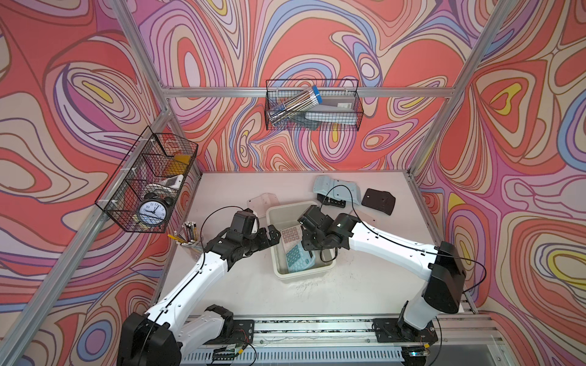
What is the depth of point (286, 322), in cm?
78.1
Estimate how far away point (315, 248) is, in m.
0.711
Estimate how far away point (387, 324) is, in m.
0.757
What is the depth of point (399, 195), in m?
1.119
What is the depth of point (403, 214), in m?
1.053
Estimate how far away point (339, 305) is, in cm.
81.5
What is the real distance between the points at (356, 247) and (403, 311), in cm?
31.4
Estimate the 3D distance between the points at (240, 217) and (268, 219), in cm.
25.2
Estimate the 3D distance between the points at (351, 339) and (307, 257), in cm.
29.7
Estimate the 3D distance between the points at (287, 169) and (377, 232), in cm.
80.3
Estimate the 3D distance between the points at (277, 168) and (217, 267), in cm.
79.7
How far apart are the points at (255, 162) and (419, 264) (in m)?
0.950
